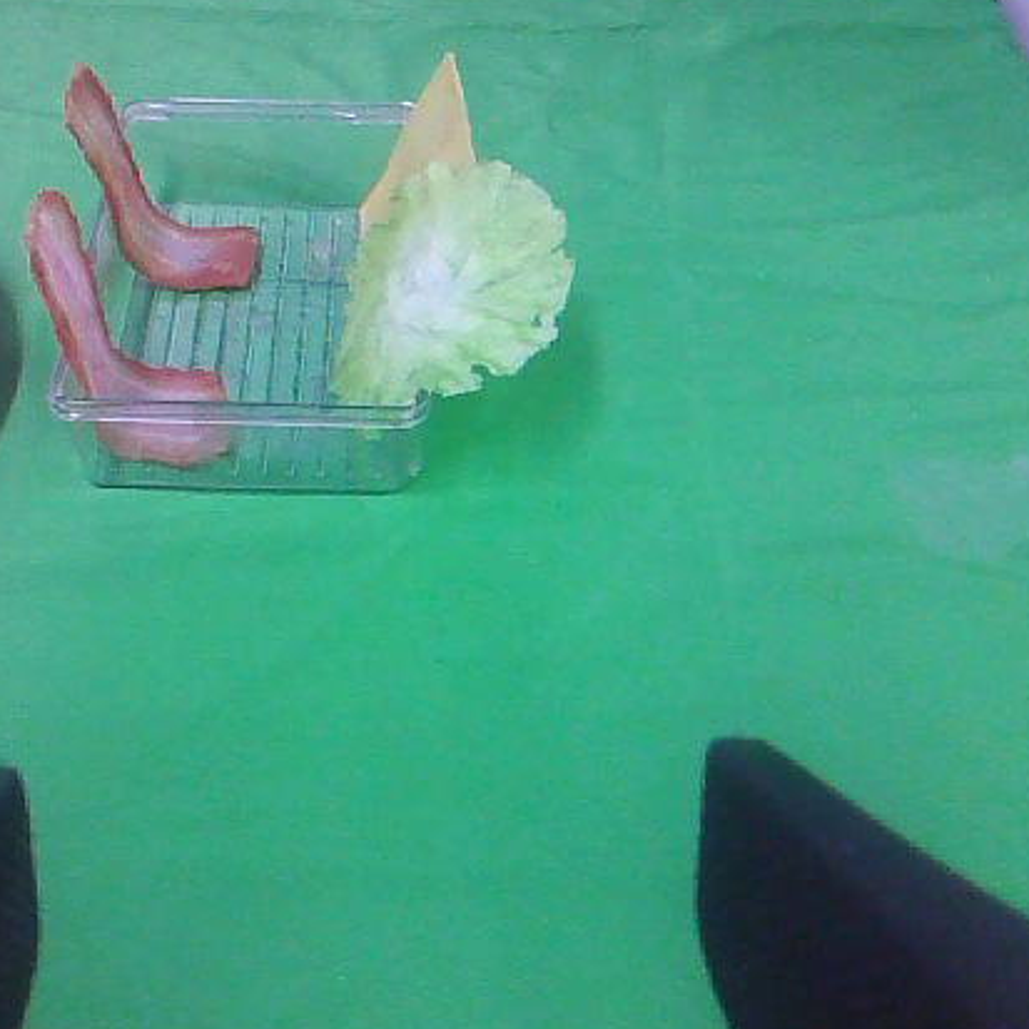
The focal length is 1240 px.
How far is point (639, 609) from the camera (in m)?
0.426
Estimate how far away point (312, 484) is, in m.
0.458
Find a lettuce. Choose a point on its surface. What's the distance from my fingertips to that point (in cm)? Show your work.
Where the fingertips would meet: pixel (350, 838), depth ~ 12.0 cm
Lettuce: pixel (457, 282), depth ~ 44.6 cm
Forward = object depth - fingertip depth = 44.6 - 12.0 = 32.6 cm
Right of the fingertips ~ 3.9 cm
Down from the fingertips ~ -11.4 cm
Straight-line distance = sqrt(forward**2 + right**2 + down**2) = sqrt(32.6**2 + 3.9**2 + (-11.4)**2) = 34.8 cm
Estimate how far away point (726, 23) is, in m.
0.669
